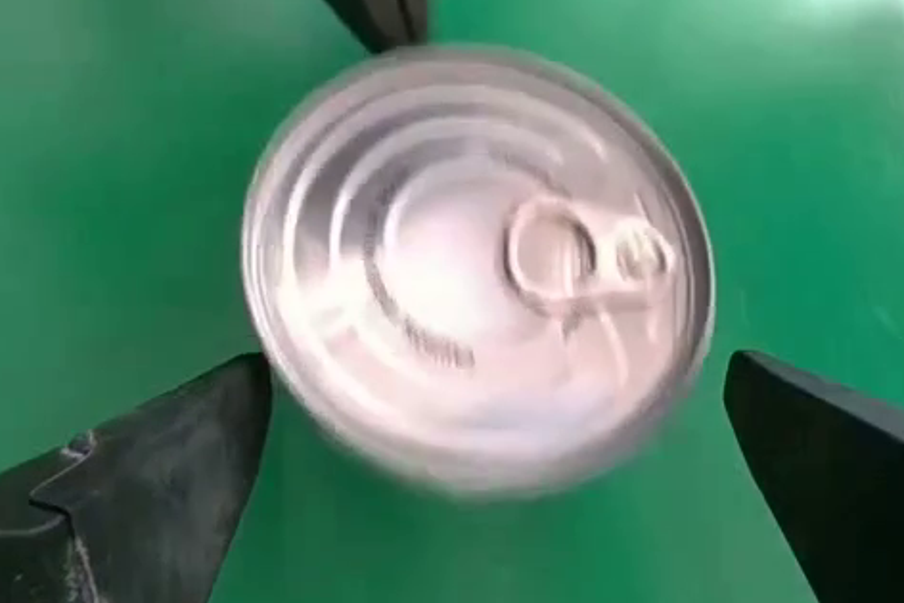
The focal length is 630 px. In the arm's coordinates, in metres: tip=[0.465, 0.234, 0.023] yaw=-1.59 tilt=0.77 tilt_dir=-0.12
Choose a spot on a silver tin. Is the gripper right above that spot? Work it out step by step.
Silver tin: at (477, 261)
Going straight down, the gripper lands at: (516, 389)
Gap right in the picture ≈ -0.008 m
Gap up in the picture ≈ 0.019 m
Picture right, in the arm's axes = (cos(yaw), sin(yaw)) = (cos(-1.59), sin(-1.59)) = (-0.019, -1.000)
Picture up, in the arm's axes = (-sin(yaw), cos(yaw)) = (1.000, -0.019)
Move = gap right × picture right + gap up × picture up = -0.008 × (-0.019, -1.000) + 0.019 × (1.000, -0.019) = (0.019, 0.008) m
Target = tip + move = (0.465, 0.234) + (0.019, 0.008) = (0.484, 0.242) m
Distance to move = √(0.019² + 0.008²) = 0.021 m
Lined up (within 0.02 m)? 0.021 ≥ 0.02, so no
